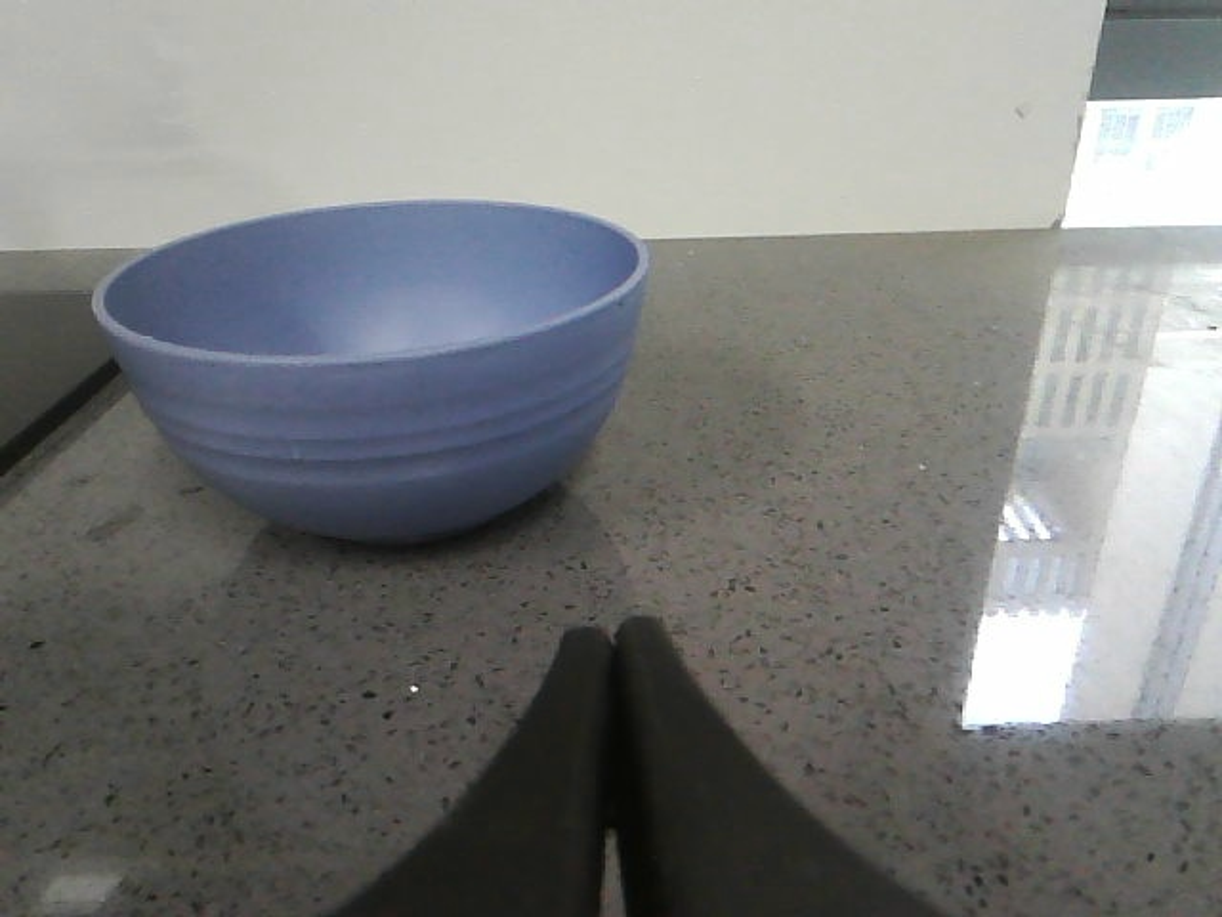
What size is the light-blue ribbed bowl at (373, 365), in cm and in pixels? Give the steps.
Real span ~ 12.3 cm
Edges: (123, 372), (625, 372)
Apparent span = 625 - 123 = 502 px
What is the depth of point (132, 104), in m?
0.521
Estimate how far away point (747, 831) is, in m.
0.071
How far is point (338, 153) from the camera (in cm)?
54.2
